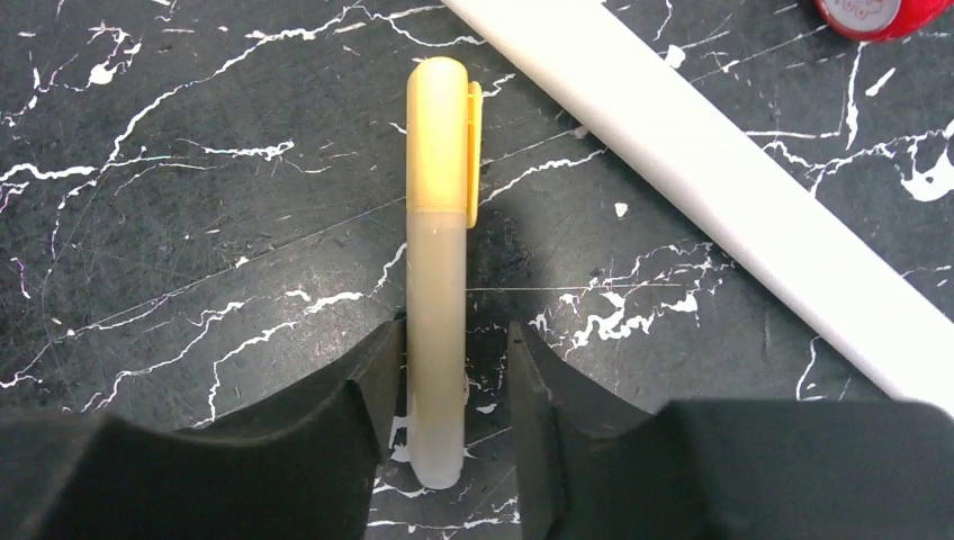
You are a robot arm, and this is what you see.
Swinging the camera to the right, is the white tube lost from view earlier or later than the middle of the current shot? later
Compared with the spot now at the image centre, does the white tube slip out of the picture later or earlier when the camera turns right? later
